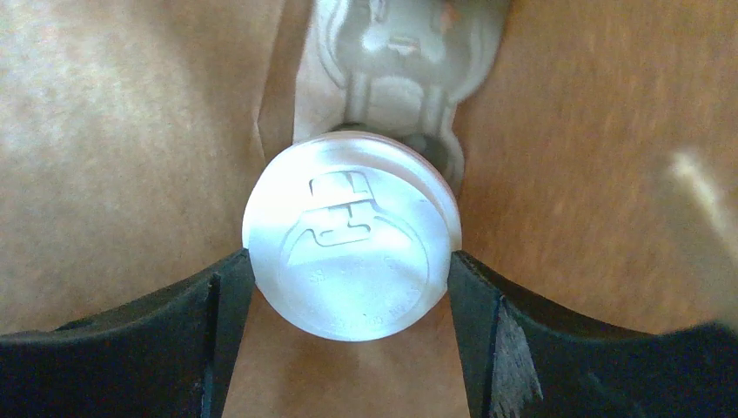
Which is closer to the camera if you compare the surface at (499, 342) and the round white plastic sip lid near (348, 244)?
surface at (499, 342)
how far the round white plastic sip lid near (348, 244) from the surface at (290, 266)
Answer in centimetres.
2.4
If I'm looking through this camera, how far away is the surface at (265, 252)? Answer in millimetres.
141
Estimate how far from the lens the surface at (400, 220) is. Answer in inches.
5.4
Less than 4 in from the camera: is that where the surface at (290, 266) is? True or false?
False.
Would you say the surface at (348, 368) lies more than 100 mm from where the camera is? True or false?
True.
